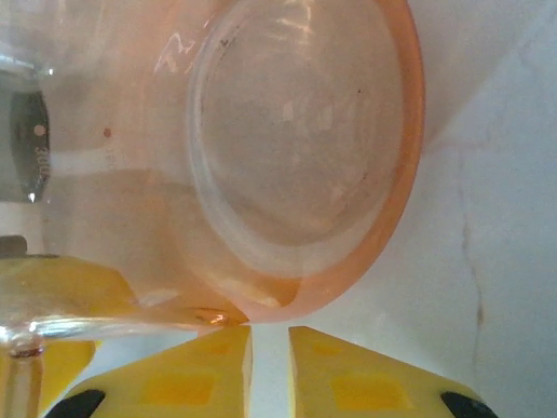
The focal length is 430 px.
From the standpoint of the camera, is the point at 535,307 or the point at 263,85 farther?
the point at 263,85

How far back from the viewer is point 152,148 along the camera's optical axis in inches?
6.56

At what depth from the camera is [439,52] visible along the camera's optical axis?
87mm

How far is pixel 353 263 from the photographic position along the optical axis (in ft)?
0.349

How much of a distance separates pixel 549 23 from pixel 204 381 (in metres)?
0.084

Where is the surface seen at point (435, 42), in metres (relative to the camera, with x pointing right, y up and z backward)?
(0.032, 0.034, -0.087)

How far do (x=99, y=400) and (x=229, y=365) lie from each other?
21 mm

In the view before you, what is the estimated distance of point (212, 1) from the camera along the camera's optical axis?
0.432ft

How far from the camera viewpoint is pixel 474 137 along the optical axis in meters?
0.084

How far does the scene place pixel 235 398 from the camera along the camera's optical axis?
64mm

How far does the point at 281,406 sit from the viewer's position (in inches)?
5.14

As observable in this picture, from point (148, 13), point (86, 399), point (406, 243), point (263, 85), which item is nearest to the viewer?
point (86, 399)

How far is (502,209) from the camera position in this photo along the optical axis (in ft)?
0.269

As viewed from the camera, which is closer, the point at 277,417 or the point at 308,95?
the point at 308,95

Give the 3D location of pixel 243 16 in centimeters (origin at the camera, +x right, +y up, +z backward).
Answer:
(-1.0, 5.6, -12.1)

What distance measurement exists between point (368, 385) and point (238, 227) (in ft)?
0.233

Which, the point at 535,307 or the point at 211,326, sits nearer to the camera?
the point at 535,307

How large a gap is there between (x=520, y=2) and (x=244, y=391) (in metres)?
0.083

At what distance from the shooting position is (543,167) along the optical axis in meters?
0.077

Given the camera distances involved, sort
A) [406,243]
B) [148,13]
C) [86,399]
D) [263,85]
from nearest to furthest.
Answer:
[86,399] → [406,243] → [263,85] → [148,13]

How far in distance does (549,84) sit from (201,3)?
10.5 centimetres

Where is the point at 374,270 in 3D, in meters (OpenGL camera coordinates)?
(0.023, -0.015, -0.103)

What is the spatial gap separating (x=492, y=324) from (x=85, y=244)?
0.199m
